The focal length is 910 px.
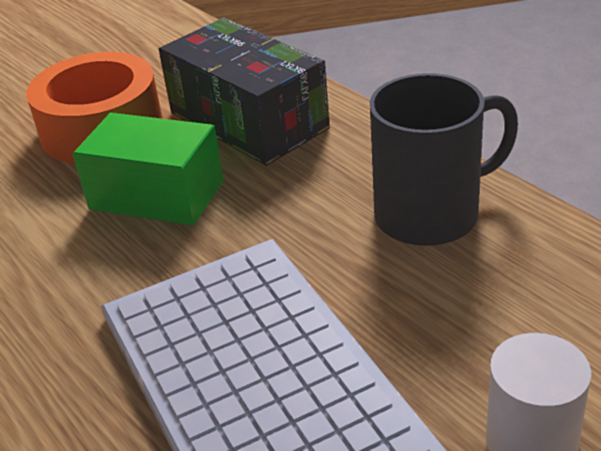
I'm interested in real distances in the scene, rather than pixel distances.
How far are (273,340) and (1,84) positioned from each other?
1.572 feet

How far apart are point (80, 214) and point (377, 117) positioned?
0.843ft

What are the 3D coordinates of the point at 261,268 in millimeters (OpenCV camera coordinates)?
(-27, 29, 624)

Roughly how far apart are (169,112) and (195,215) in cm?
17.1

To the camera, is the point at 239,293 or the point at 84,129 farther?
the point at 84,129

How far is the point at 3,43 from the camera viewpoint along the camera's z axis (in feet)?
3.184

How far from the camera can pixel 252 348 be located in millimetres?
565

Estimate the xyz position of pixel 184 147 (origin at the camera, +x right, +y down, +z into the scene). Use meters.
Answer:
(-0.087, -0.059, 0.681)

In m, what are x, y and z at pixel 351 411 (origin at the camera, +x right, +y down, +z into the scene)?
(0.029, 0.106, 0.520)

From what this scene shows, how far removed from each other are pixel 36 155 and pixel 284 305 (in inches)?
12.42

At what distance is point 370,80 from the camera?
106.87 inches

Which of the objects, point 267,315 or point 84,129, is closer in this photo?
point 267,315

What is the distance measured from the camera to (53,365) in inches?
23.29

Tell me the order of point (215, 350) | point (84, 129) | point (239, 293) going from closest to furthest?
point (215, 350) → point (239, 293) → point (84, 129)

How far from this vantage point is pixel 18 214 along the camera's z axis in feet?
2.379

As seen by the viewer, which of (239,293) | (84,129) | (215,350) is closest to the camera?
(215,350)

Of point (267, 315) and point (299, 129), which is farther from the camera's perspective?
point (299, 129)

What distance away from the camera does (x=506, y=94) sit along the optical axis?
8.495 ft

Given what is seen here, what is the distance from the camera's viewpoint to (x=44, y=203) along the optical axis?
73.4cm

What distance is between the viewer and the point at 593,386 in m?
0.541

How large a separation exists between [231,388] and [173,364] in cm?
4.2

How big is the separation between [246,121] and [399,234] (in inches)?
6.60

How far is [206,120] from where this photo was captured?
0.786 metres
